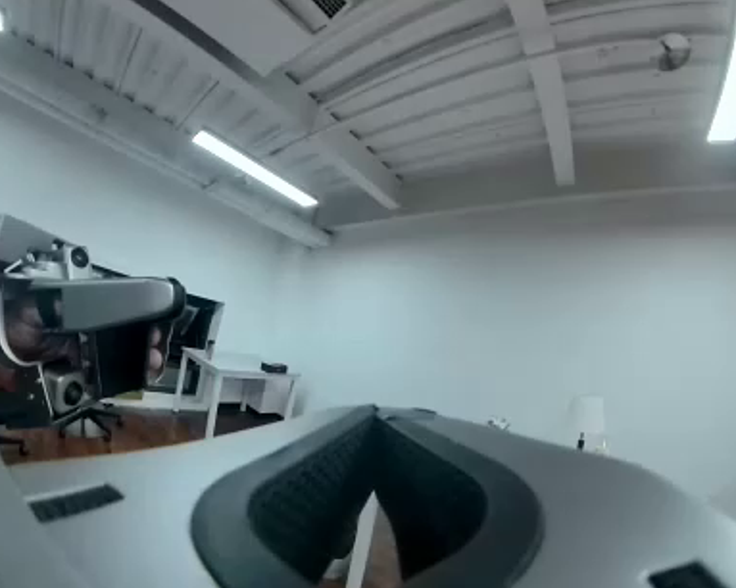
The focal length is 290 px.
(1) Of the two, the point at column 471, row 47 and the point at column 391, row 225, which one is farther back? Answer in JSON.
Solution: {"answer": "point at column 391, row 225"}
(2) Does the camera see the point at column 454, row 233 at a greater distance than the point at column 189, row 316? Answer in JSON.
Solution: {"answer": false}
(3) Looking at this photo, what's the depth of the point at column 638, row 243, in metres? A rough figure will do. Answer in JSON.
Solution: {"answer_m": 1.6}
